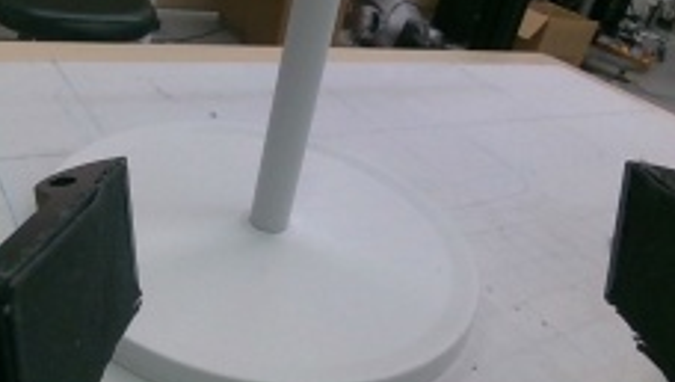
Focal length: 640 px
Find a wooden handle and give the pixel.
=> This photo doesn't show any wooden handle.
what is distance of the spot at column 16, row 196 to the camera
Answer in centimeters. Tell me briefly.
=> Somewhere near 30.1 cm.
Of the spot at column 48, row 13 and the spot at column 324, row 235, which sits deeper in the scene? Tell me briefly.
=> The spot at column 48, row 13.
Point to a white stand, then give the depth in centimeters.
=> column 315, row 34, 26.2 cm
